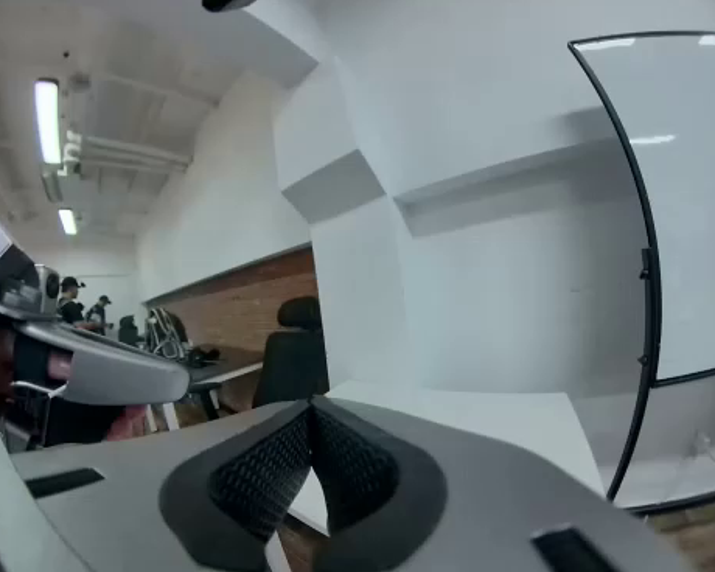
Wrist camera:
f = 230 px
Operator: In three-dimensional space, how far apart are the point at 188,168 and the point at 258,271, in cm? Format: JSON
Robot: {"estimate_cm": 149.0}
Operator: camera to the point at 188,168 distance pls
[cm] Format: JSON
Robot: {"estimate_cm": 179.0}
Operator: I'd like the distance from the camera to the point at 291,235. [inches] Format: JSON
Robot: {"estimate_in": 44.8}
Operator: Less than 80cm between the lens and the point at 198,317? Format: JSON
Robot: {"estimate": false}
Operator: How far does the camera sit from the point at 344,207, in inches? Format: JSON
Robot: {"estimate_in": 35.6}
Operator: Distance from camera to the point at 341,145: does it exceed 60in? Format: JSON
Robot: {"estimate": false}
